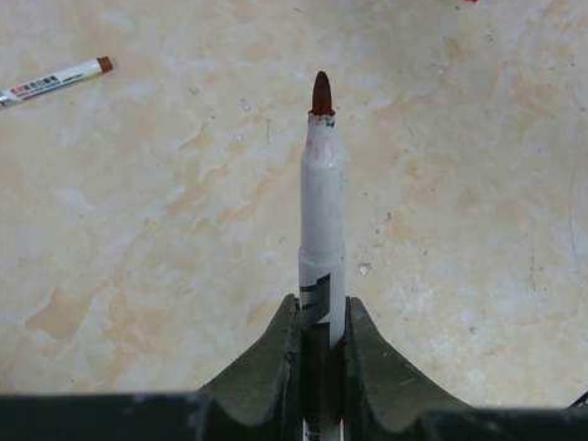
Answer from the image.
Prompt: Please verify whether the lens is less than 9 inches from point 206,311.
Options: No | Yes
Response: No

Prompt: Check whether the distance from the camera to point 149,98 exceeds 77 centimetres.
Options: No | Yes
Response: No

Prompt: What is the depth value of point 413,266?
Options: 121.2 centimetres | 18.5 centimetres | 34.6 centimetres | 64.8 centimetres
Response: 34.6 centimetres

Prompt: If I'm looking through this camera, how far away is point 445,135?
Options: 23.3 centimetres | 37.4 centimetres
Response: 37.4 centimetres

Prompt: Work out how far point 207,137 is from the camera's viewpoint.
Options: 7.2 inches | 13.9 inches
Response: 13.9 inches

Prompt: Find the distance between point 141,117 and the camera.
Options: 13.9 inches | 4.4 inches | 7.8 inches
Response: 13.9 inches

